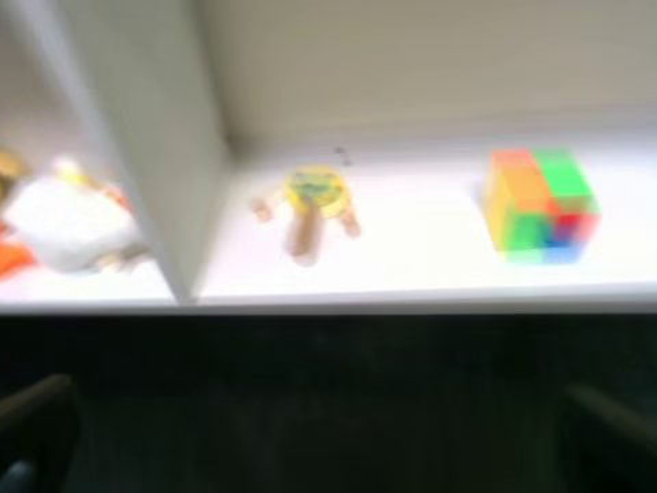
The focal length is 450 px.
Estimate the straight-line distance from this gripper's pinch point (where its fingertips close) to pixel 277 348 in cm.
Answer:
30.1

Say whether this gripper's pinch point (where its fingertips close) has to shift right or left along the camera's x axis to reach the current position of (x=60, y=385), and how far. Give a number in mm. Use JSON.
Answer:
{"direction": "left", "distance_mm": 50}

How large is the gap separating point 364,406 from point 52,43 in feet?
1.012

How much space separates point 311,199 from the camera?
38.0 centimetres

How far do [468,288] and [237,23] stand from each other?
282 mm

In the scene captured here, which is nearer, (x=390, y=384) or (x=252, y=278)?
(x=252, y=278)

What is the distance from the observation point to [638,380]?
1.170 feet

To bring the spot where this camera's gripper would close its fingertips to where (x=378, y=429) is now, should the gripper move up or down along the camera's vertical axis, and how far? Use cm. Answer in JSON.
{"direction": "down", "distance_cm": 10.7}

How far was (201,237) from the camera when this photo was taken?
344mm

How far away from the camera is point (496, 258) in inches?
13.12

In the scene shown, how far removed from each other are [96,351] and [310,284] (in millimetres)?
230

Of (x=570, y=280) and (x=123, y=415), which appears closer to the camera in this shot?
(x=570, y=280)

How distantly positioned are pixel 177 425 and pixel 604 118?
0.477 meters

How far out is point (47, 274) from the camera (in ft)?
1.136

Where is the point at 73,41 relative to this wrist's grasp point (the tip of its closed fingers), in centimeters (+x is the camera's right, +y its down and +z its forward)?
(-10.3, -12.0, 8.6)

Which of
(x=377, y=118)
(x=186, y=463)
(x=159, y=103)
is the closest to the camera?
(x=159, y=103)

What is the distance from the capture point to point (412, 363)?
0.374 meters

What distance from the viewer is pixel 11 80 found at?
36.5 centimetres

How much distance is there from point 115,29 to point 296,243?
0.191 meters

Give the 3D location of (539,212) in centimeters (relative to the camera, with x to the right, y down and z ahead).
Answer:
(13.7, -2.2, 30.3)

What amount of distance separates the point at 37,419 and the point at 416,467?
11.61 inches

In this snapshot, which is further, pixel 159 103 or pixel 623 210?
pixel 623 210

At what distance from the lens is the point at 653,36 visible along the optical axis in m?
0.406

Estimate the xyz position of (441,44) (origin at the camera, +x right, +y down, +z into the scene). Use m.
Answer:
(0.097, -0.175, 0.398)

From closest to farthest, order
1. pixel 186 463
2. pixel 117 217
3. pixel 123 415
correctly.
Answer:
pixel 117 217 < pixel 186 463 < pixel 123 415

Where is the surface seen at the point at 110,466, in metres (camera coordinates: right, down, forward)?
(-0.169, 0.171, 0.332)

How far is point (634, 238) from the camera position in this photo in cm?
33.9
